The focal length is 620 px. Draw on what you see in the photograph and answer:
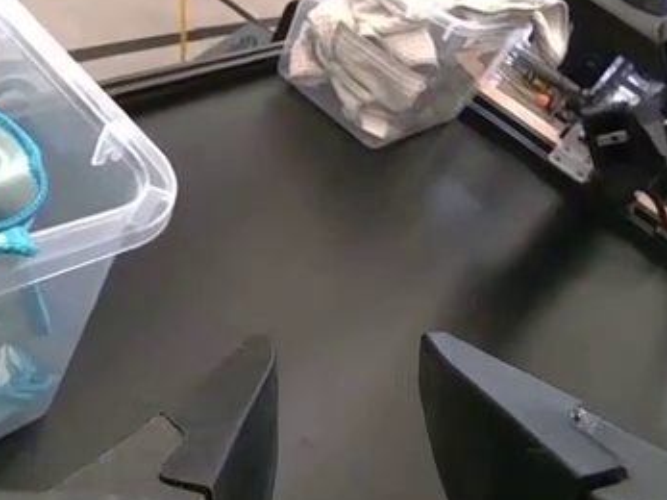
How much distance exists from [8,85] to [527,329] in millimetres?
422

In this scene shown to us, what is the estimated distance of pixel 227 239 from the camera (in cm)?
44.3

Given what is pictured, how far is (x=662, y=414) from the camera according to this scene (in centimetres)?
51.9

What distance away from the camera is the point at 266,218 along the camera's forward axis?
479 millimetres

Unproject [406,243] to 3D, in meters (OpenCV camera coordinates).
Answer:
(0.061, -0.006, 0.538)

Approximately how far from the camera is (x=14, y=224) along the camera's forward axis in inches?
8.62

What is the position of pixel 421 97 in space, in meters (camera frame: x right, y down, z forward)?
(0.085, -0.148, 0.616)

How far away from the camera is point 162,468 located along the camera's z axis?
6.1 centimetres

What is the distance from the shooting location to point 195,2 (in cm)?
288.7

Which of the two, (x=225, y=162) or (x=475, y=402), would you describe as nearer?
(x=475, y=402)

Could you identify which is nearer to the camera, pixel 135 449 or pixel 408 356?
pixel 135 449

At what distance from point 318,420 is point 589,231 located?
469 mm

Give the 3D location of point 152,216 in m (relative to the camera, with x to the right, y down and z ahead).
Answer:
(-0.060, -0.011, 0.202)

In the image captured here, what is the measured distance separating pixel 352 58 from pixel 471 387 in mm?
553

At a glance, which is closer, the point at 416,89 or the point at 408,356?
the point at 408,356

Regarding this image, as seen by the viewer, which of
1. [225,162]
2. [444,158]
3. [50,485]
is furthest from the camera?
[444,158]

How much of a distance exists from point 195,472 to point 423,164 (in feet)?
2.014

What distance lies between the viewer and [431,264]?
53.2cm

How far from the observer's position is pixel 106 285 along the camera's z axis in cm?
36.3

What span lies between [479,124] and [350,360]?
1.542 feet

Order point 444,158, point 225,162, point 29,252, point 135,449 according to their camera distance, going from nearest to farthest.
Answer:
point 135,449, point 29,252, point 225,162, point 444,158

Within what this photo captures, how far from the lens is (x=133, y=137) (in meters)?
0.223

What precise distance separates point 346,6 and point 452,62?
11.1 cm
